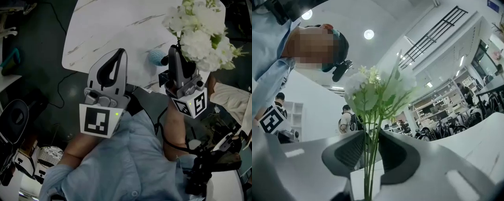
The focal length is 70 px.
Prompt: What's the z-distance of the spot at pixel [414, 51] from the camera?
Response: around 2.69 metres

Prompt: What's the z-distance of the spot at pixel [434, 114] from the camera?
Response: around 2.10 metres

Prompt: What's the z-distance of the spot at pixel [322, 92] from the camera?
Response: around 1.88 metres

